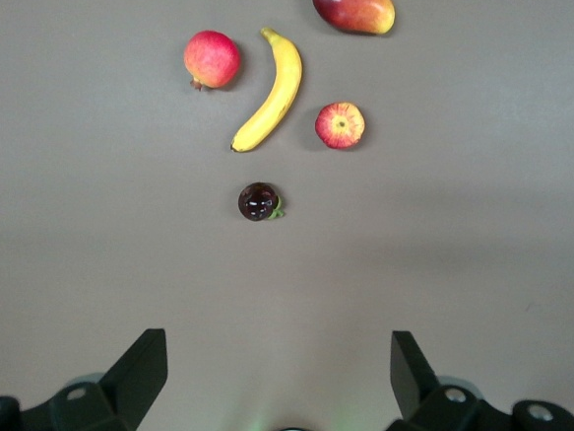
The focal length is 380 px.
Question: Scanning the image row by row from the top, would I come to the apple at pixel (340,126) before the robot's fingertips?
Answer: Yes.

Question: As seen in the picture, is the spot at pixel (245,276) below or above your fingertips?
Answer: The spot at pixel (245,276) appears above the fingertips in the picture.

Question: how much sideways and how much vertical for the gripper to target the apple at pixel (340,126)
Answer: That's 6.3 centimetres right and 14.1 centimetres up.

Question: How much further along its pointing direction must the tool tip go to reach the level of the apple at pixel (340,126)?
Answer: 39.2 centimetres along the approach axis.

